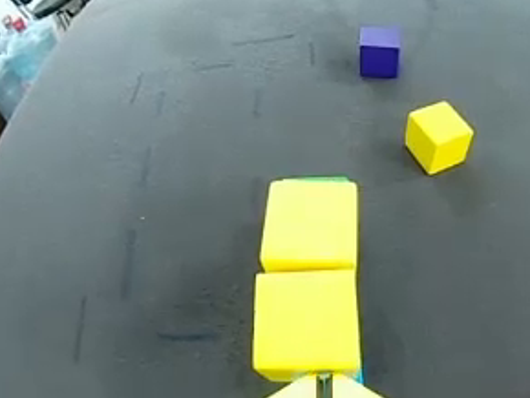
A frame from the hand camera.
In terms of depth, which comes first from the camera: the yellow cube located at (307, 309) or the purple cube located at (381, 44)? the yellow cube
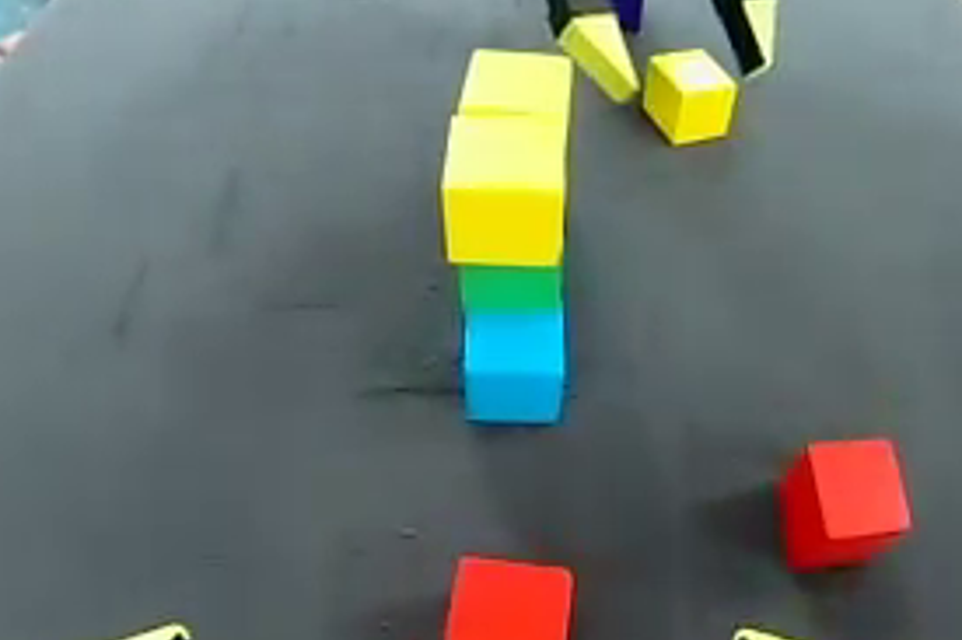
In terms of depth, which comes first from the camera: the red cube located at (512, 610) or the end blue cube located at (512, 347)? the red cube
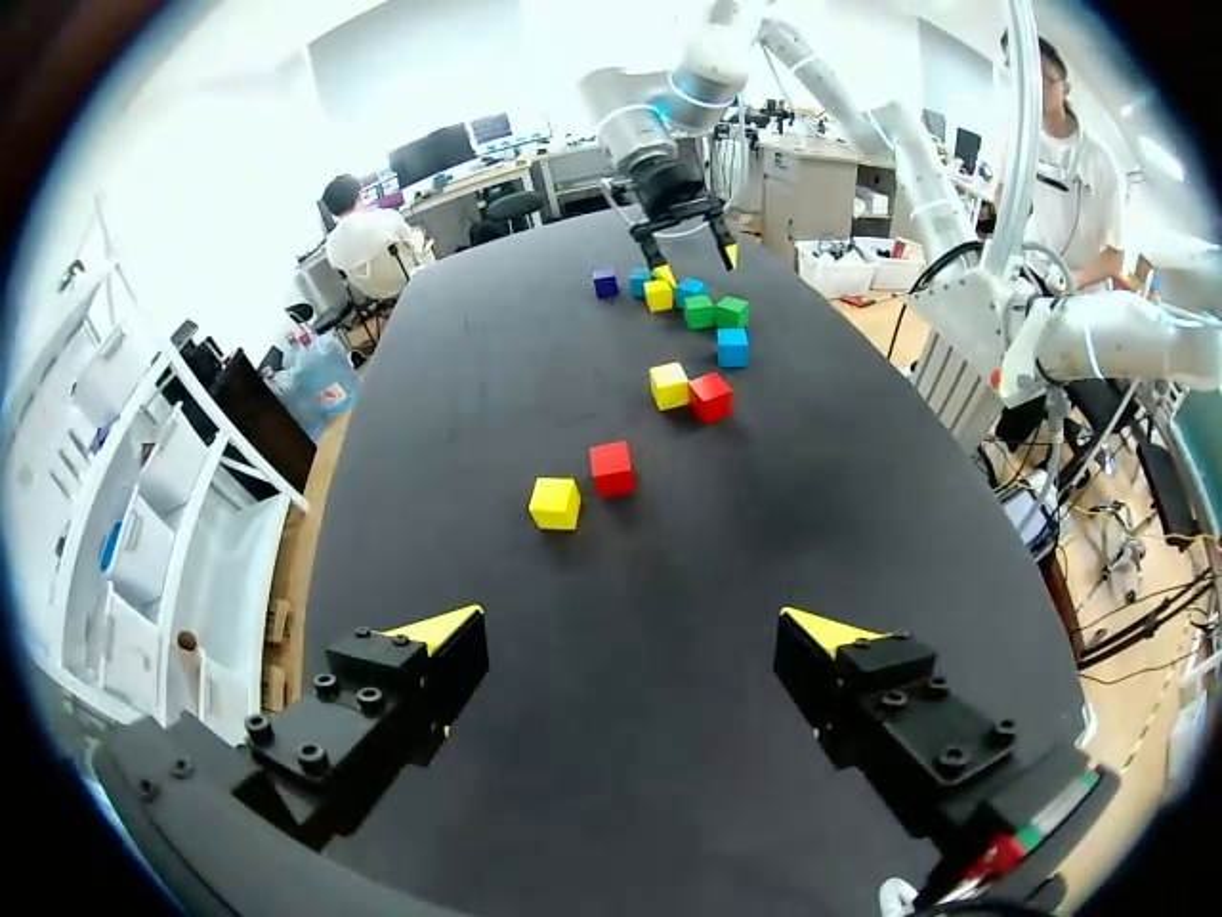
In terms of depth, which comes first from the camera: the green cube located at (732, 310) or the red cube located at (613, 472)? the red cube
